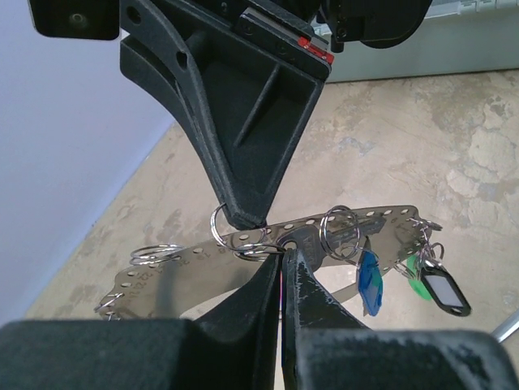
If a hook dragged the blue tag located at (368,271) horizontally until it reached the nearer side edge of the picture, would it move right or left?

right

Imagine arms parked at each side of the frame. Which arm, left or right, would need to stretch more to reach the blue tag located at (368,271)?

left

